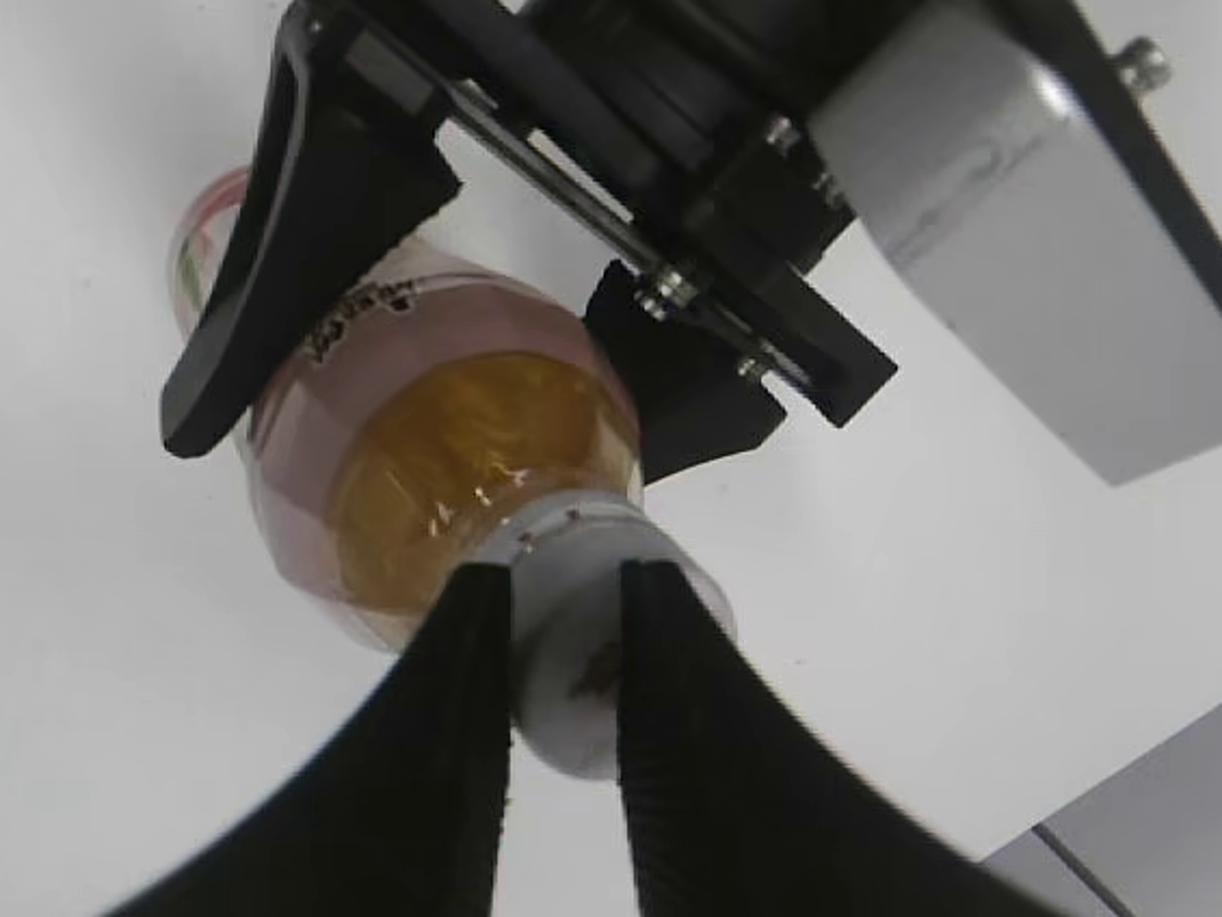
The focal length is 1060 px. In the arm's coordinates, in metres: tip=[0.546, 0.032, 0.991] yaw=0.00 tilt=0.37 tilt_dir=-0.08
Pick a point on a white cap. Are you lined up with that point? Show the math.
White cap: at (578, 665)
Going straight down, the gripper lands at: (569, 650)
Gap right in the image ~ -0.002 m
Gap up in the image ~ 0.004 m
Image right, in the arm's axes = (cos(yaw), sin(yaw)) = (cos(0.00), sin(0.00)) = (1.000, 0.000)
Image up, in the arm's axes = (-sin(yaw), cos(yaw)) = (0.000, 1.000)
Move = gap right * image right + gap up * image up = -0.002 * (1.000, 0.000) + 0.004 * (0.000, 1.000) = (-0.002, 0.004) m
New position = tip + move = (0.546, 0.032) + (-0.002, 0.004) = (0.544, 0.036) m
Length of the move = sqrt((-0.002)**2 + 0.004**2) = 0.004 m
Lined up (within 0.02 m)? 0.004 < 0.02, so yes
